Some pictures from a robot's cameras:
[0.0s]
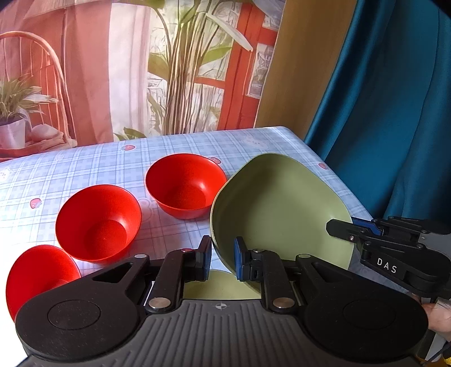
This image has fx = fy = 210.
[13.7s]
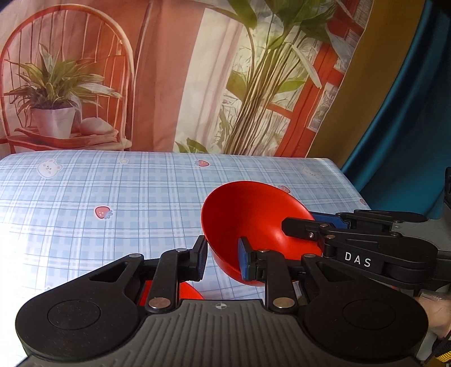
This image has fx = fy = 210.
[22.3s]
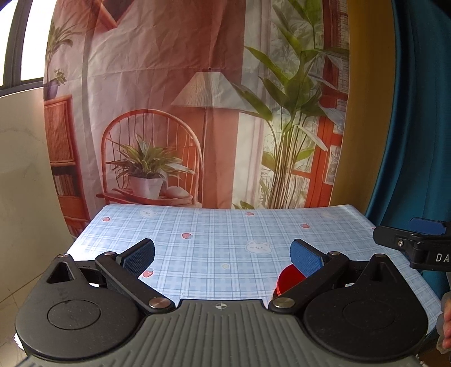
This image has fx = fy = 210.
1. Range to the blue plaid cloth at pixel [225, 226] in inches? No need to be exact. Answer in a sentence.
The blue plaid cloth at pixel [225, 226] lies at roughly 22 inches from the camera.
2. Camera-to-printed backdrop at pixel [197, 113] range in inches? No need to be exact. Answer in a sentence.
The range from the camera to the printed backdrop at pixel [197, 113] is 24 inches.
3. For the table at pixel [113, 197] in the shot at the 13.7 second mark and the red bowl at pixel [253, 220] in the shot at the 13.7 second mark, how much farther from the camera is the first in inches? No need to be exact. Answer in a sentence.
The extra depth of the table at pixel [113, 197] in the shot at the 13.7 second mark over the red bowl at pixel [253, 220] in the shot at the 13.7 second mark is 3 inches.
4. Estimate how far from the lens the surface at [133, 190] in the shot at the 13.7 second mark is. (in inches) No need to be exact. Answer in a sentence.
The distance between the lens and the surface at [133, 190] in the shot at the 13.7 second mark is 12 inches.
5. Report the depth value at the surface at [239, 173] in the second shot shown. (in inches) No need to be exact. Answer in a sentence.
The estimated depth of the surface at [239, 173] in the second shot shown from the camera is 16 inches.
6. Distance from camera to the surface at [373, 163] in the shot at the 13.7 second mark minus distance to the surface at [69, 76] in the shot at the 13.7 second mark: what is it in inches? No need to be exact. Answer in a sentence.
Behind the surface at [69, 76] in the shot at the 13.7 second mark, at a greater camera distance, sits the surface at [373, 163] in the shot at the 13.7 second mark, by 11 inches.
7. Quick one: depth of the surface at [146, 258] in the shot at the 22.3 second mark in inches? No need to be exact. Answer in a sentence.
The distance between the camera and the surface at [146, 258] in the shot at the 22.3 second mark comes out to 5 inches.
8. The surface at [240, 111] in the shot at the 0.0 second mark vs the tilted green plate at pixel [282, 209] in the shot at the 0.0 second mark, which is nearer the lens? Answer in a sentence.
When the surface at [240, 111] in the shot at the 0.0 second mark and the tilted green plate at pixel [282, 209] in the shot at the 0.0 second mark are compared by distance to the camera, the closer is the tilted green plate at pixel [282, 209] in the shot at the 0.0 second mark.
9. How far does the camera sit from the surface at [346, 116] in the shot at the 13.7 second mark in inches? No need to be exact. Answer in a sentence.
Measured from the camera, the surface at [346, 116] in the shot at the 13.7 second mark is 20 inches away.
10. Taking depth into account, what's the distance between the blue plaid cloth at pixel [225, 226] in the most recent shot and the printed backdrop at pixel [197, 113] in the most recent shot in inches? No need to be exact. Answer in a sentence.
A straight line from the blue plaid cloth at pixel [225, 226] in the most recent shot to the printed backdrop at pixel [197, 113] in the most recent shot would be 13 inches long.
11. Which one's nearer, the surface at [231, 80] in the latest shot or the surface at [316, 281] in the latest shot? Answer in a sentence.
Between the surface at [231, 80] in the latest shot and the surface at [316, 281] in the latest shot, the one that comes first in depth is the surface at [316, 281] in the latest shot.
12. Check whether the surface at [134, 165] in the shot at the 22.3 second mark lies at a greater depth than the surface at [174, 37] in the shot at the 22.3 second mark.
Yes
